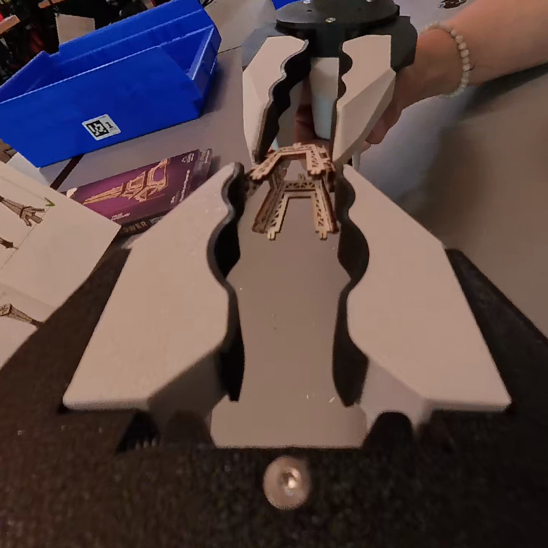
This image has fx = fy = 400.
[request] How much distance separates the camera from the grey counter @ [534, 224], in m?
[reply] 0.239 m.
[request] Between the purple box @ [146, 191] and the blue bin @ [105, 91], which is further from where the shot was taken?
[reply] The blue bin.
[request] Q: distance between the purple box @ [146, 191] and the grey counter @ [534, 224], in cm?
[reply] 33.4 cm.
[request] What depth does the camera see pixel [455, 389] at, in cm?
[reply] 6.8 cm.
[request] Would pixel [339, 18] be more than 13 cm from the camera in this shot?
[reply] Yes.
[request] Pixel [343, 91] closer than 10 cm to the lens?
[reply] No.
